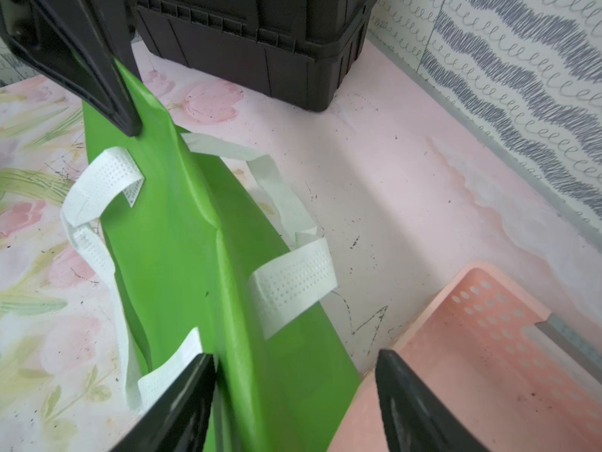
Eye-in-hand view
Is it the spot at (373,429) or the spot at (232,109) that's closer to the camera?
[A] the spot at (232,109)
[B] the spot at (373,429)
[B]
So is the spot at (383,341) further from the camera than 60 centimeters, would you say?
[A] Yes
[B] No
[B]
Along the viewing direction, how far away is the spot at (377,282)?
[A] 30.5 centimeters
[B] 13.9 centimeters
[A]
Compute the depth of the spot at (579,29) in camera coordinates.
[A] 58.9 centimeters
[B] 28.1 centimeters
[B]
